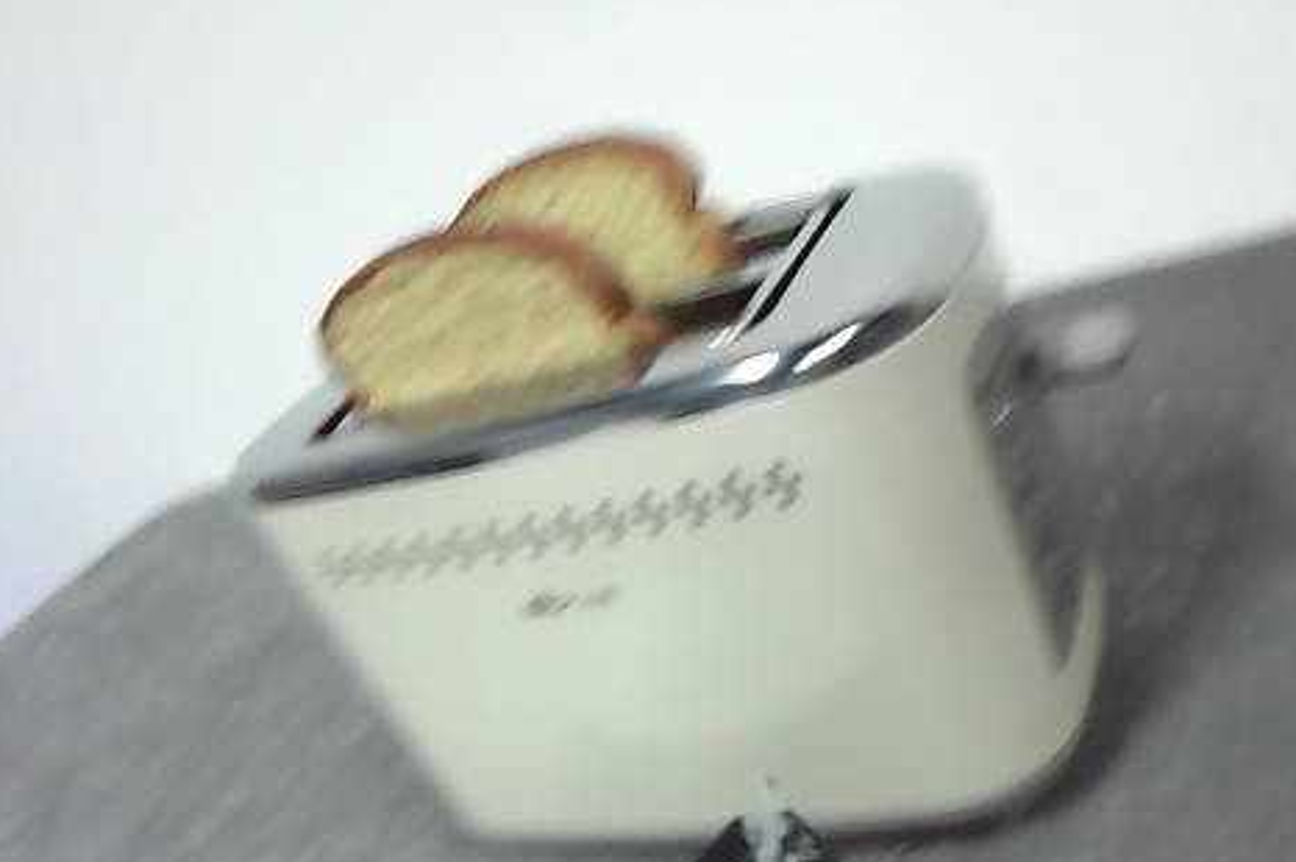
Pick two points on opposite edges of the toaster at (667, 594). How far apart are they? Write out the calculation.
Real size ~ 24.3 cm
Endpoints: (384, 711), (1050, 437)
Size in the image = sqrt((1050 - 384)**2 + (711 - 437)**2) = 720 px
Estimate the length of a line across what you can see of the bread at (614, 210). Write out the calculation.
Real size ~ 8.4 cm
Endpoints: (507, 168), (737, 258)
Size in the image = sqrt((737 - 507)**2 + (258 - 168)**2) = 247 px
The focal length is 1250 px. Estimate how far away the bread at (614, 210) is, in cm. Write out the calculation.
Distance = focal length * real size / size in the image = 1250 * 8.4 / 247 = 42.5 cm
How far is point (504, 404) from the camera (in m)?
0.356
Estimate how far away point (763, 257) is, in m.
0.389
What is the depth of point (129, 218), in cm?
90.8
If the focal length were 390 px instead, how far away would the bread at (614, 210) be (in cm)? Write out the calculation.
Distance = focal length * real size / size in the image = 390 * 8.4 / 247 = 13.3 cm
